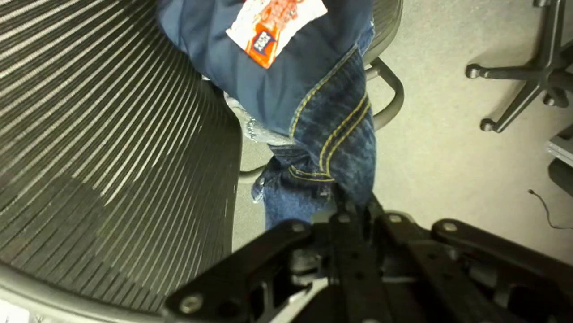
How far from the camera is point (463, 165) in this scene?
5.864 feet

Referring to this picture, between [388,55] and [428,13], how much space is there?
0.199m

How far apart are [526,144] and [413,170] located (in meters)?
0.664

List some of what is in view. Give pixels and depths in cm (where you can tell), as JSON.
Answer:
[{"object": "coat", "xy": [268, 99], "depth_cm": 15.6}, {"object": "dark mesh backrest", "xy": [147, 179]}]

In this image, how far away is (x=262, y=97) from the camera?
159 millimetres

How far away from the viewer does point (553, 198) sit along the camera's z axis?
217.8cm

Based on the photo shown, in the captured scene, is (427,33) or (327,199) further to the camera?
(427,33)

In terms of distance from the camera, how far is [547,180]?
204.6 centimetres

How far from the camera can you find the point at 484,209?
6.797ft

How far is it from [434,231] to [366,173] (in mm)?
38

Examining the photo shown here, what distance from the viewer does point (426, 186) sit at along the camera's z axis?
5.962 ft

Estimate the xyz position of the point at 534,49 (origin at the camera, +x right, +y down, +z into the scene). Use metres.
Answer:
(1.079, -0.495, 1.437)

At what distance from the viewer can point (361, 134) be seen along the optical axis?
145 mm

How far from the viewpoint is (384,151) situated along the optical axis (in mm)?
1589

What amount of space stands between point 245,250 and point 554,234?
316.4 cm

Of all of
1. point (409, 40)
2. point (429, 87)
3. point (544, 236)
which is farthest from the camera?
point (544, 236)

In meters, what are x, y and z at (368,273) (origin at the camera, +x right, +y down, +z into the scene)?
(0.022, 0.030, 0.090)

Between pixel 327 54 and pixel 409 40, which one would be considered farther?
pixel 409 40
